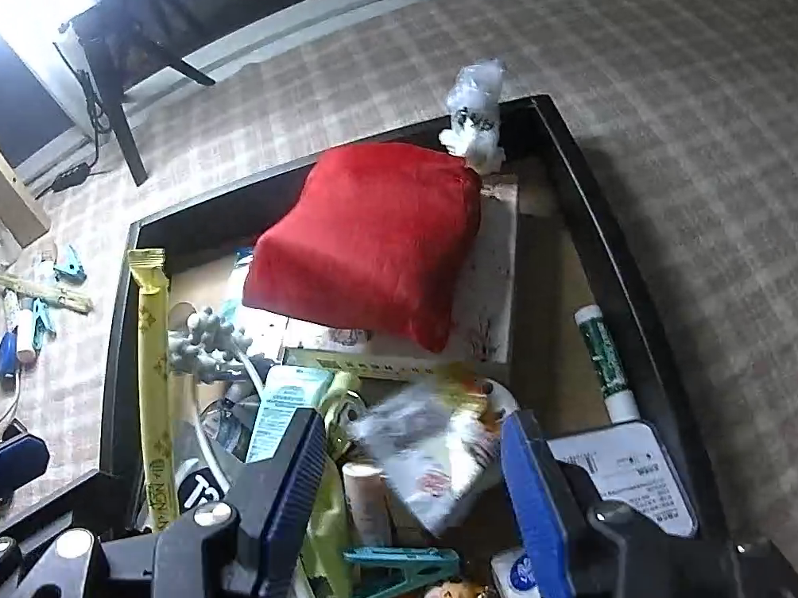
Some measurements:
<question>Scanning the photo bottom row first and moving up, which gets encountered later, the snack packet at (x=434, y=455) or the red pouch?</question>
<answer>the red pouch</answer>
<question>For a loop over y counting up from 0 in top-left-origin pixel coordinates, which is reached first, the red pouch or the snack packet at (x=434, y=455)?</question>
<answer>the red pouch</answer>
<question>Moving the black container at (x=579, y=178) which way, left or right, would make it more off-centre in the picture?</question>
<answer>right</answer>
